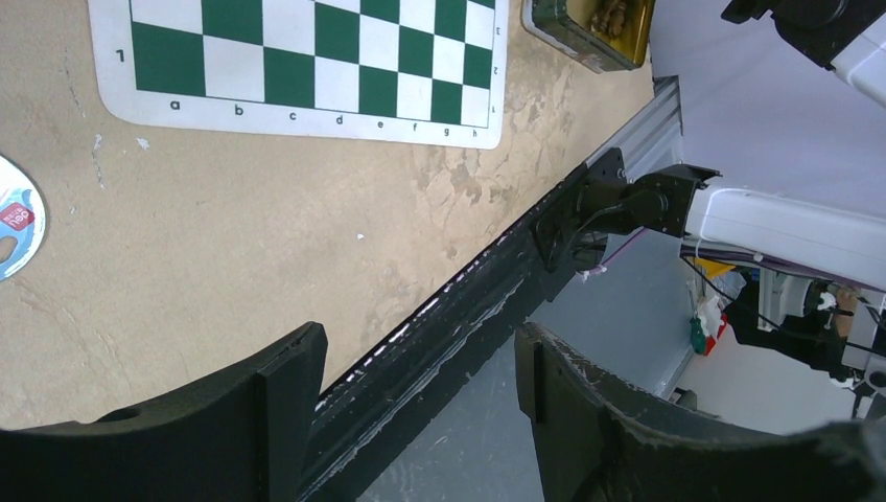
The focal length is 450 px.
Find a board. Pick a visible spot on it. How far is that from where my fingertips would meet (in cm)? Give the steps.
Where the fingertips would meet: pixel (426, 331), depth ≈ 14.8 cm
Board: pixel (336, 68), depth ≈ 33.9 cm
Ahead = object depth − fingertip depth = 33.9 − 14.8 = 19.1 cm
Right of the fingertips ≈ -7.8 cm
Down from the fingertips ≈ -16.6 cm
Distance = √(ahead² + right² + down²) = √(19.1² + (-7.8)² + (-16.6)²) = 26.5 cm
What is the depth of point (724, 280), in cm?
87.5
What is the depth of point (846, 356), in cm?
71.8
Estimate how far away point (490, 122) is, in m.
0.456
